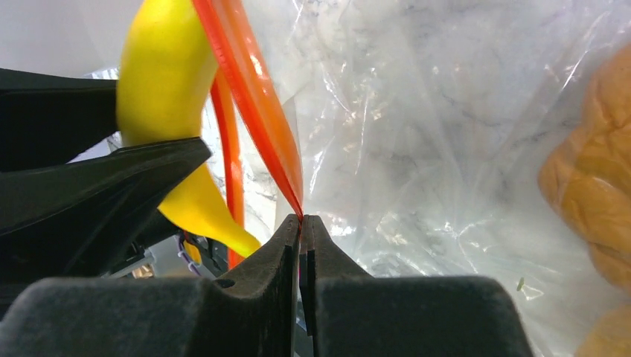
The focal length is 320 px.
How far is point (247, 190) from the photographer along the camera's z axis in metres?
0.32

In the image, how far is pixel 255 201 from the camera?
1.030ft

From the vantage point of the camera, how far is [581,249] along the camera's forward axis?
5.19 inches

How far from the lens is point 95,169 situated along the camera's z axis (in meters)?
0.11

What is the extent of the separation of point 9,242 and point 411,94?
0.17 metres

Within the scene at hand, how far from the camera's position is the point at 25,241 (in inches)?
4.48

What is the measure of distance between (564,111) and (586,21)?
0.099ft

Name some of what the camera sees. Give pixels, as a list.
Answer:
- clear floppy zip-top bag [417, 134]

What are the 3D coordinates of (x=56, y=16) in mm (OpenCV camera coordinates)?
(-431, -270, 525)

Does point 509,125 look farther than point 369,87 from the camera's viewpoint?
No

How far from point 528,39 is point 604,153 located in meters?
0.05

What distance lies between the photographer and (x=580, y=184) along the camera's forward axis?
11.8cm

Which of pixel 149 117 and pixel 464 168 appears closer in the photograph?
pixel 149 117

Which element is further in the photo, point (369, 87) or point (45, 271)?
point (369, 87)

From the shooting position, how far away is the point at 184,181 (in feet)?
0.54

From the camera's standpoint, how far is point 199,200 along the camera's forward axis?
17.3cm

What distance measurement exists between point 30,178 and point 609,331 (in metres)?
0.23

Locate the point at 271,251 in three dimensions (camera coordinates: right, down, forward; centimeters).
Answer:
(-1.4, 2.1, 9.7)
